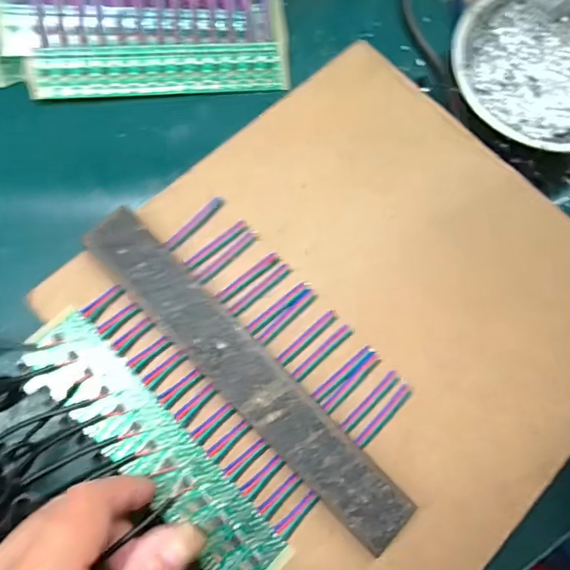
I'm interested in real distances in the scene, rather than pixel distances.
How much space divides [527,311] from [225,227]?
0.588ft

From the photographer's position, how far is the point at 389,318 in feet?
0.954

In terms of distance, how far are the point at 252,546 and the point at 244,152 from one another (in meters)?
0.207

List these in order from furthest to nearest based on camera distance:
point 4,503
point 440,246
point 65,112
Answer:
1. point 65,112
2. point 440,246
3. point 4,503

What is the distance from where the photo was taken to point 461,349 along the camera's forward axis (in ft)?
0.945

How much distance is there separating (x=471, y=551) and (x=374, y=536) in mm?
56

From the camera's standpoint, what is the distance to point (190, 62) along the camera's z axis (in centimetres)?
34.8

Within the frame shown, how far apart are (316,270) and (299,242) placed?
0.019m

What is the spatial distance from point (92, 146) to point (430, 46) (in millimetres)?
247

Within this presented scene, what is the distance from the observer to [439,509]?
26.5 centimetres

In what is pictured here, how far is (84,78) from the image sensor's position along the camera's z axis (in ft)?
1.113

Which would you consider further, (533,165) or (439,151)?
(533,165)

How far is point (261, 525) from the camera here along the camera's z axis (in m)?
0.258

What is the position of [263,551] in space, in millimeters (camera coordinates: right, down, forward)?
(-9, 124, 255)

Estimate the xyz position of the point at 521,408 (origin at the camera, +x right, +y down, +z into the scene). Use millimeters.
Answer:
(127, 65, 279)

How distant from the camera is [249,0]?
34.3cm

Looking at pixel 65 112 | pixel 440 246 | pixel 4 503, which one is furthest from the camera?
pixel 65 112

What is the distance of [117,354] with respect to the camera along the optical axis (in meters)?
0.274

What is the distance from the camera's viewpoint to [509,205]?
0.306 m

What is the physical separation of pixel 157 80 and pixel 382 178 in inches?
6.52

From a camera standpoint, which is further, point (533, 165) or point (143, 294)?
point (533, 165)

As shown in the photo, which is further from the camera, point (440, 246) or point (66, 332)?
point (440, 246)

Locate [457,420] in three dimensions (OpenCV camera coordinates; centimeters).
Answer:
(9.2, 7.0, 27.6)
